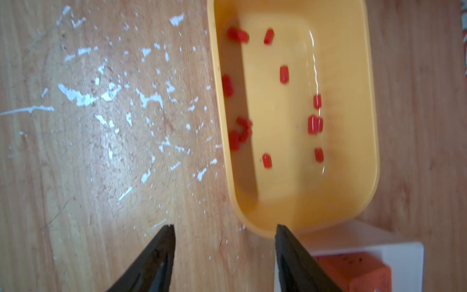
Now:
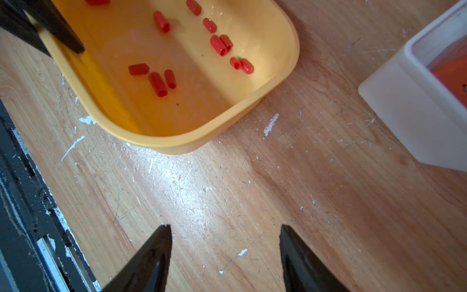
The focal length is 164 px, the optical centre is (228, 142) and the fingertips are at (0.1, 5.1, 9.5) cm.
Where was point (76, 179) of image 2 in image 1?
[10, 153]
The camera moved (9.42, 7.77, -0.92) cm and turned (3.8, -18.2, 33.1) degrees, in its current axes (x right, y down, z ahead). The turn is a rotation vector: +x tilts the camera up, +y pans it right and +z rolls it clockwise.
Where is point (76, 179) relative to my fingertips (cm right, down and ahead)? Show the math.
In image 1: (10, 153)
Lens distortion: small
Corrected for the turn = (10, 153) rotated by (-3.8, 18.2, -33.1) degrees = (140, 237)
Disparity in x = 140 - 76 = 64 px
Pixels from centre = 140 - 228 = -88 px
Depth = (focal length * move right - pixels from centre * move ahead) / disparity = (164 * 9.42 - (-88) * (-0.92)) / 64 = (1544.88 - 80.96) / 64 = 1463.92 / 64 = 22.9 cm
Right of the camera: about -21.3 cm
Down from the camera: about 4.8 cm
Offset = (right, down, depth) - fingertips = (-21.3, 4.8, 22.9) - (0.1, 5.1, 9.5) = (-21.4, -0.3, 13.4) cm
Between the fingers? no
